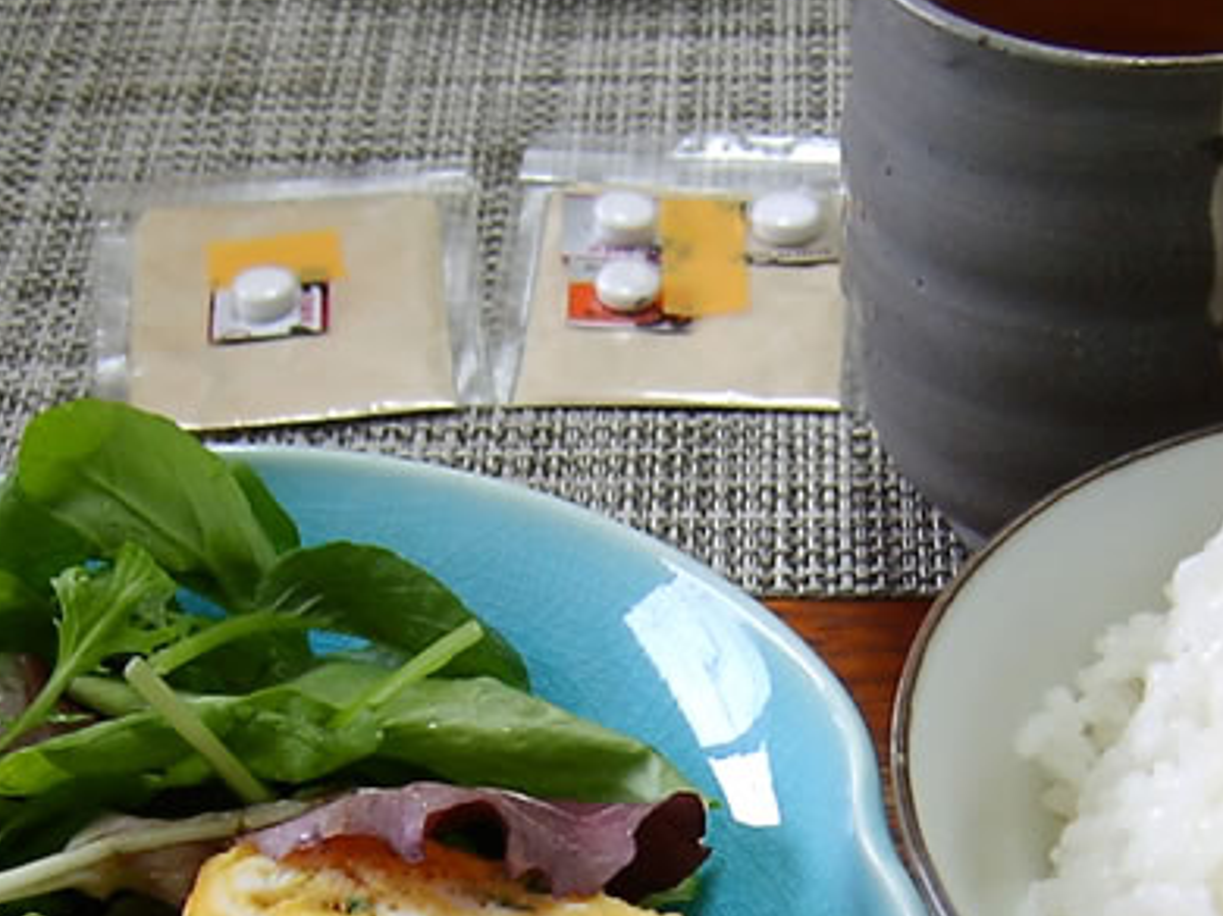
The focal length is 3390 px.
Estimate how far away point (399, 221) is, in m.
0.515
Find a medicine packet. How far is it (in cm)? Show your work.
Position in the image: (290, 296)
Edge pixels: (95, 308), (475, 287)
Span in pixels = √((475 - 95)² + (308 - 287)²) = 381 px
True span ≈ 5.6 cm
Depth = focal length × true span / span in pixels = 3390 × 5.6 / 381 = 49.8 cm
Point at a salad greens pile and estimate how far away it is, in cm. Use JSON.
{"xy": [79, 729], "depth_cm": 38.8}
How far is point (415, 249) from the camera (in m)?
0.508
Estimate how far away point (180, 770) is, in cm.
38.2
